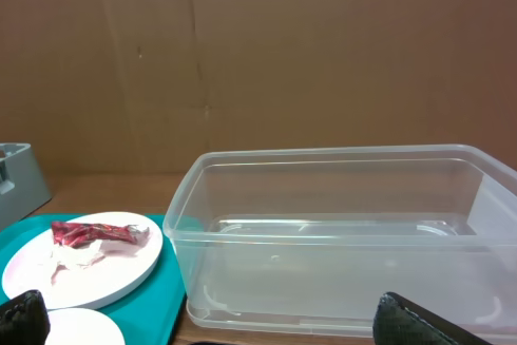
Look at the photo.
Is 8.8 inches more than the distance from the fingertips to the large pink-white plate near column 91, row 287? no
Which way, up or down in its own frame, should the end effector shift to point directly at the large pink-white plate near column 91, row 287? down
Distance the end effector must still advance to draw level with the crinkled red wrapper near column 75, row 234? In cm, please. approx. 30.6 centimetres
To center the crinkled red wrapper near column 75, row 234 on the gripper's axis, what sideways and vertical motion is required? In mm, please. left by 177 millimetres / down by 174 millimetres
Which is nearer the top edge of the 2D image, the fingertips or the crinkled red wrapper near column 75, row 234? the crinkled red wrapper near column 75, row 234
